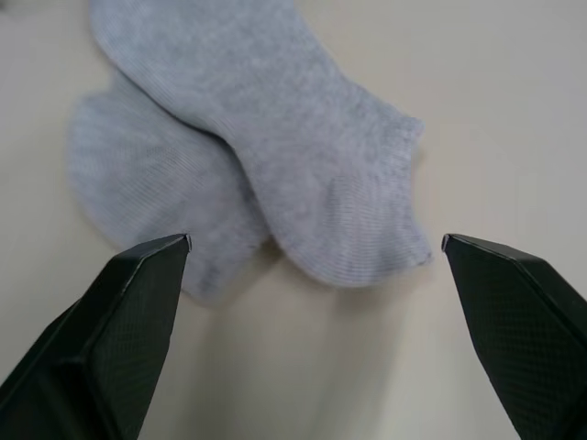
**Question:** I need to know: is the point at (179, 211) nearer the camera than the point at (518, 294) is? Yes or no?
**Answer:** No

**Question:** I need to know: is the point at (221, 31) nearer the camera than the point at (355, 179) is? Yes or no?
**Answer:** No

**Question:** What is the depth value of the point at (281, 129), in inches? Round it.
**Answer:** Approximately 5 inches

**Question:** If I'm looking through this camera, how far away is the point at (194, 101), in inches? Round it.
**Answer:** Approximately 5 inches

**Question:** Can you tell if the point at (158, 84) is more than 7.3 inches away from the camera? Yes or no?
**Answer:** No

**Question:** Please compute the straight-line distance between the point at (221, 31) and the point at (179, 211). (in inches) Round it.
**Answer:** Approximately 4 inches

